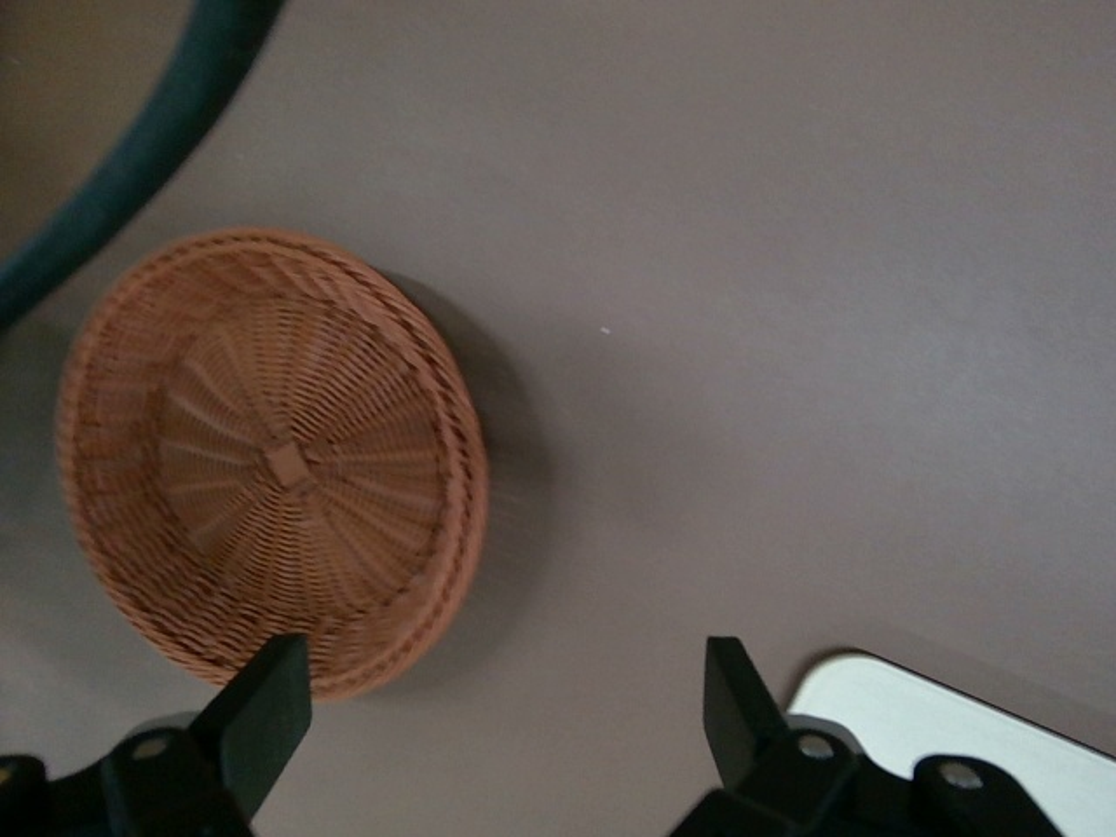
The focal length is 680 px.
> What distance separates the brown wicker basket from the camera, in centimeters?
44 cm
